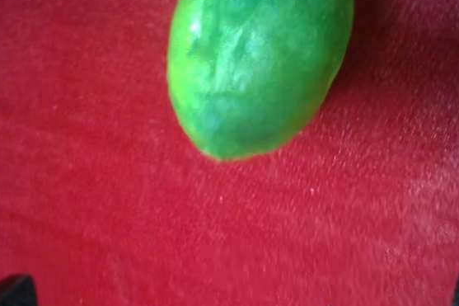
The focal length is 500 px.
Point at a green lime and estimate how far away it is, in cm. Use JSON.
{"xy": [256, 51], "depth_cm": 14.4}
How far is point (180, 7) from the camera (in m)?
0.15
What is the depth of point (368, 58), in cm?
19.5
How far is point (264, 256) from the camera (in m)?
0.24
